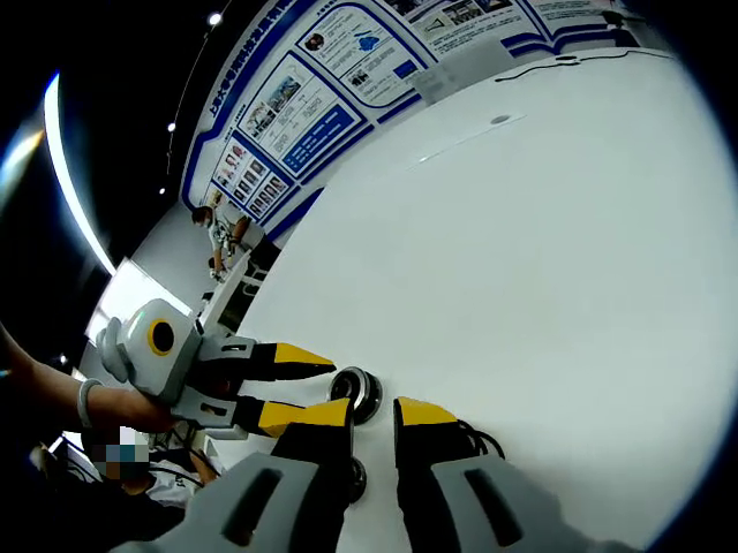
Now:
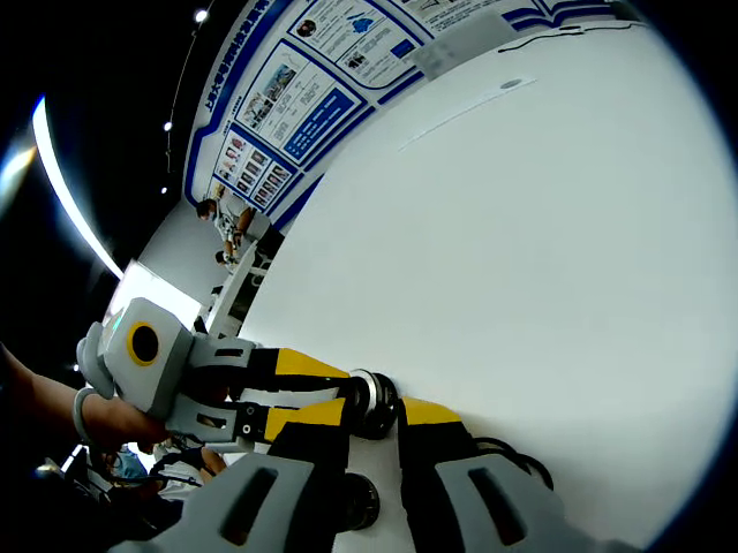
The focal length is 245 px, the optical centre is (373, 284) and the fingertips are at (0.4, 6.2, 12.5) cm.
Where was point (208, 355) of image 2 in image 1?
[215, 350]
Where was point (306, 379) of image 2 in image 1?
[300, 367]
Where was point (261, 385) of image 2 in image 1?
[259, 376]
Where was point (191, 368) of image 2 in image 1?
[200, 361]
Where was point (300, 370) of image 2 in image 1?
[295, 359]
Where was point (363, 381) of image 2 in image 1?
[355, 376]
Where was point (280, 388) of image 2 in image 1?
[277, 378]
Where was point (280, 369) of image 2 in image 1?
[278, 359]
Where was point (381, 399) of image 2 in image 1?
[370, 391]
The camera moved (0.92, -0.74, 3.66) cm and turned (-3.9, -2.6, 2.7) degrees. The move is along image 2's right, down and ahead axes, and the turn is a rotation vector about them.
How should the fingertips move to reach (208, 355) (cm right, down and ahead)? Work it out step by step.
Match in image 1: (215, 350)
Lens distortion: too large to triangulate
Depth ≈ 14.6 cm
Right of the camera ≈ -12.3 cm
Down from the camera ≈ 5.3 cm
From the fingertips = (right, down, depth) - fingertips = (-12.3, 5.3, 14.6) - (0.4, 6.2, 12.5) = (-12.7, -0.9, 2.1) cm
Between the fingers? no
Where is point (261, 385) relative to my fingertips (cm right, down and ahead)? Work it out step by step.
Match in image 1: (259, 376)
Lens distortion: too large to triangulate
Depth ≈ 14.5 cm
Right of the camera ≈ -7.7 cm
Down from the camera ≈ 6.9 cm
From the fingertips = (right, down, depth) - fingertips = (-7.7, 6.9, 14.5) - (0.4, 6.2, 12.5) = (-8.1, 0.7, 2.0) cm
Between the fingers? no
